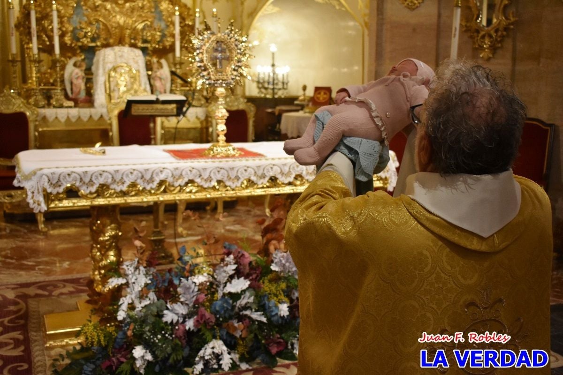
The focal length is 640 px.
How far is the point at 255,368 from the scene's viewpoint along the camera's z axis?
10.9 ft

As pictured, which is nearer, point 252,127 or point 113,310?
point 113,310

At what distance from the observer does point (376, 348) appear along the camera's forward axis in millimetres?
1597

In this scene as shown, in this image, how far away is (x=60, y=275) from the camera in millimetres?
4879

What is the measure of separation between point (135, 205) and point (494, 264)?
6001 mm

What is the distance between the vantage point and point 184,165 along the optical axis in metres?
3.75

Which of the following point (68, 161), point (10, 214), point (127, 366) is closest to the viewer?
point (127, 366)

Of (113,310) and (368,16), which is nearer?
(113,310)

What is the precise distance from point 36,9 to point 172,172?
233 inches

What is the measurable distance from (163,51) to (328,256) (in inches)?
329

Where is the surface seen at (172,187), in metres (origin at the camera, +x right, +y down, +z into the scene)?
(-0.64, 0.00, 3.75)

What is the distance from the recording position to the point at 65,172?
3.47 m

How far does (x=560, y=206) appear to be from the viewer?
536 centimetres

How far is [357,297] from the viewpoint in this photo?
162 cm

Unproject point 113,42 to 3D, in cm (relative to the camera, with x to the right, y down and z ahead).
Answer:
(-238, -206, 902)

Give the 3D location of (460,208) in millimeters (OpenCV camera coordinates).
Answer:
(423, 49, 1503)

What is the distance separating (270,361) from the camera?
331 centimetres

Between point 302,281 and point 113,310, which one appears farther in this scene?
point 113,310

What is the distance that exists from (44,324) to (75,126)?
4.55 meters

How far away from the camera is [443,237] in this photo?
152cm

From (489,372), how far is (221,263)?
6.58 ft

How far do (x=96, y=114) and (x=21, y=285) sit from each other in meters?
3.86

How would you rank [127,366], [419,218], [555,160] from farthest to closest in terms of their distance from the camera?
[555,160] → [127,366] → [419,218]
